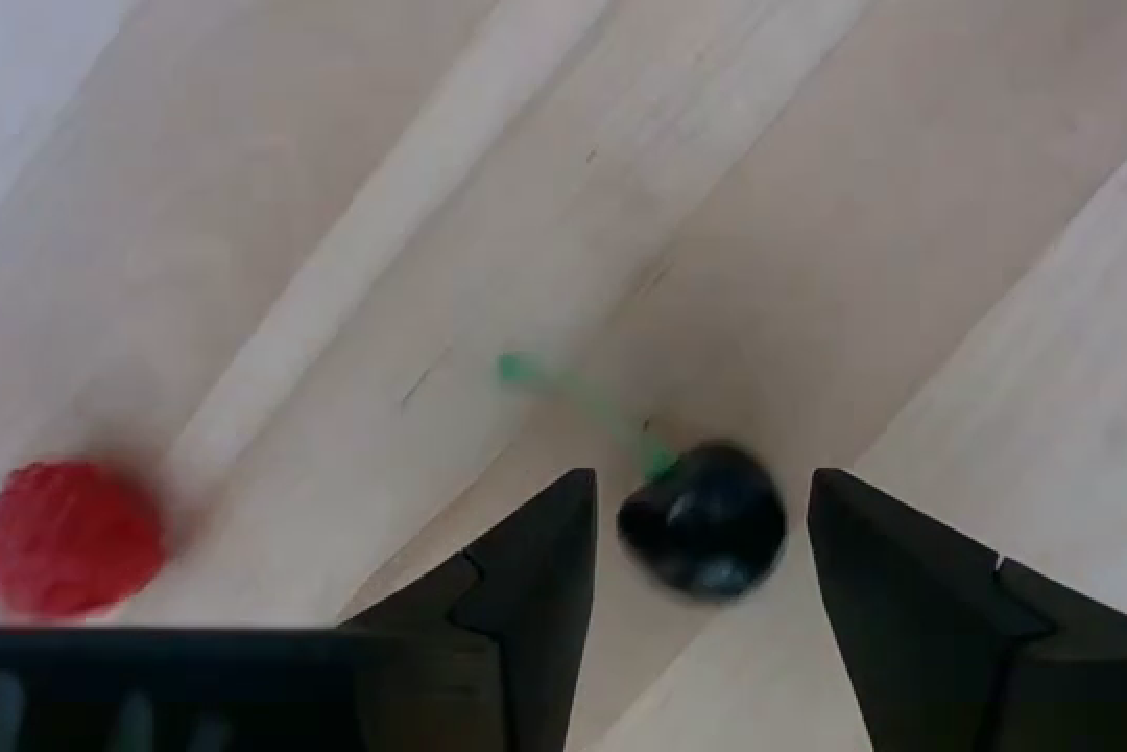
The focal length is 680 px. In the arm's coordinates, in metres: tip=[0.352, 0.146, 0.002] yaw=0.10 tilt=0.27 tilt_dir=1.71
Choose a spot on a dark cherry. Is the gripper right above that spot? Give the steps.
Dark cherry: pixel (706, 521)
Spot straight below the gripper: (688, 501)
Offset right in the image ≈ 0.002 m
Offset up in the image ≈ 0.000 m
Image right, in the arm's axes = (cos(yaw), sin(yaw)) = (cos(0.10), sin(0.10)) = (0.995, 0.100)
Image up, in the arm's axes = (-sin(yaw), cos(yaw)) = (-0.100, 0.995)
Move = offset right · image right + offset up · image up = 0.002 · (0.995, 0.100) + 0.000 · (-0.100, 0.995) = (0.002, 0.000) m
Goal = tip + move = (0.352, 0.146) + (0.002, 0.000) = (0.354, 0.146) m
Distance to move = √(0.002² + 0.000²) = 0.002 m
Lined up (within 0.02 m)? 0.002 < 0.02, so yes
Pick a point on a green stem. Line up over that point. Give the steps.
Green stem: pixel (574, 397)
Spot straight below the gripper: (688, 501)
Offset right in the image ≈ -0.018 m
Offset up in the image ≈ 0.017 m
Image right, in the arm's axes = (cos(yaw), sin(yaw)) = (cos(0.10), sin(0.10)) = (0.995, 0.100)
Image up, in the arm's axes = (-sin(yaw), cos(yaw)) = (-0.100, 0.995)
Move = offset right · image right + offset up · image up = -0.018 · (0.995, 0.100) + 0.017 · (-0.100, 0.995) = (-0.020, 0.015) m
Goal = tip + move = (0.352, 0.146) + (-0.020, 0.015) = (0.332, 0.161) m
Distance to move = √((-0.020)² + 0.015²) = 0.025 m
Lined up before moving (within 0.02 m)? 0.025 ≥ 0.02, so no
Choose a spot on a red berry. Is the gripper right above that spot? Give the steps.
Red berry: pixel (74, 537)
Spot straight below the gripper: (688, 501)
Offset right in the image ≈ -0.095 m
Offset up in the image ≈ -0.004 m
Image right, in the arm's axes = (cos(yaw), sin(yaw)) = (cos(0.10), sin(0.10)) = (0.995, 0.100)
Image up, in the arm's axes = (-sin(yaw), cos(yaw)) = (-0.100, 0.995)
Move = offset right · image right + offset up · image up = -0.095 · (0.995, 0.100) + (-0.004) · (-0.100, 0.995) = (-0.094, -0.013) m
Goal = tip + move = (0.352, 0.146) + (-0.094, -0.013) = (0.258, 0.133) m
Distance to move = √((-0.094)² + (-0.013)²) = 0.095 m
Lined up (within 0.02 m)? 0.095 ≥ 0.02, so no
